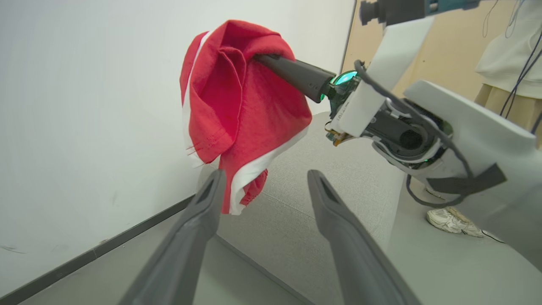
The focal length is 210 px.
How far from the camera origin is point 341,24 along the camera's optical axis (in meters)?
1.450

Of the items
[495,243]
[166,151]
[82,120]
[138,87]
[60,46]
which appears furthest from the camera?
[495,243]

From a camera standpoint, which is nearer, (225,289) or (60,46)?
(60,46)

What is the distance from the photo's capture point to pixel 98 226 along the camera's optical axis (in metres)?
0.648

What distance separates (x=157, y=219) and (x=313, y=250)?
0.673 meters

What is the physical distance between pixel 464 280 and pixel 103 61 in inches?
55.07

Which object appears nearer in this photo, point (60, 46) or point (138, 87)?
point (60, 46)

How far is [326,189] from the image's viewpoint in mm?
91

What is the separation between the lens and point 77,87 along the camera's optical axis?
19.74 inches

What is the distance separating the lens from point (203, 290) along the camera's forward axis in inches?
24.06

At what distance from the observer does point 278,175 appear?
55.7 centimetres

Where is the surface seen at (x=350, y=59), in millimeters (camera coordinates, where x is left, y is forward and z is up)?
(-604, 1532, 785)

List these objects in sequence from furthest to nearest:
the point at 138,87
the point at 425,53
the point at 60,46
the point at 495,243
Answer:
1. the point at 425,53
2. the point at 495,243
3. the point at 138,87
4. the point at 60,46

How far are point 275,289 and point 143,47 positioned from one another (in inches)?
33.28

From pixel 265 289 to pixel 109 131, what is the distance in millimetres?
679

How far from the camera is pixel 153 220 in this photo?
811 mm

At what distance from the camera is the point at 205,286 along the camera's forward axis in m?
0.624

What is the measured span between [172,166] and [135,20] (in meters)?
0.487

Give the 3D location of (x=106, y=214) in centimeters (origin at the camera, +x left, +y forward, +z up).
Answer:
(54.3, 65.4, -17.1)

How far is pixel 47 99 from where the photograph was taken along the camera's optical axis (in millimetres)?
461

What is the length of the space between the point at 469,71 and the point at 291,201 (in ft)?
6.354

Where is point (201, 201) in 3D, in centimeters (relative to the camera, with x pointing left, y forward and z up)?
(2.9, 8.5, -1.6)

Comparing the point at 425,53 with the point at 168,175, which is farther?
the point at 425,53
